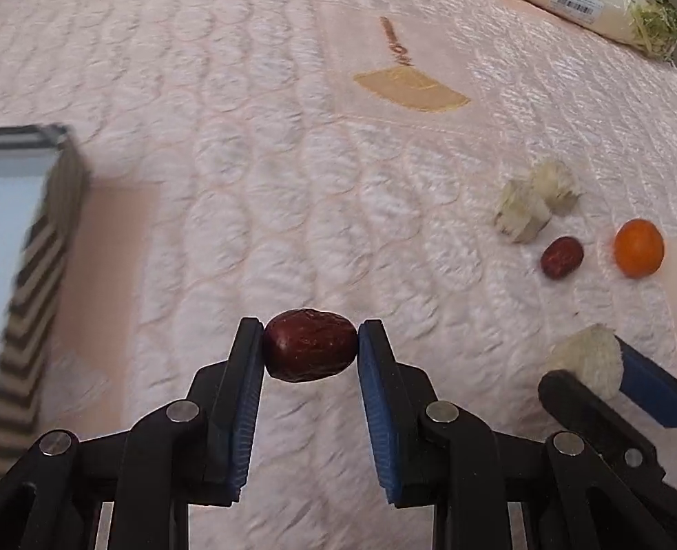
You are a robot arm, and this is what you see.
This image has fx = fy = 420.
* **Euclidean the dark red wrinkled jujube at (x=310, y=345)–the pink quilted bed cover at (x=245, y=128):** 0.141 m.
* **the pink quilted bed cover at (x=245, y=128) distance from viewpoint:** 0.208 m.
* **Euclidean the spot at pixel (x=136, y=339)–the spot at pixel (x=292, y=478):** 0.081 m.
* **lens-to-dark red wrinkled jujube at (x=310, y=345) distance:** 0.112 m.
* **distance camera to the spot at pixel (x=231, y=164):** 0.196 m.
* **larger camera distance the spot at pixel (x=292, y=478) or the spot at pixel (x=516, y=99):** The spot at pixel (x=516, y=99).
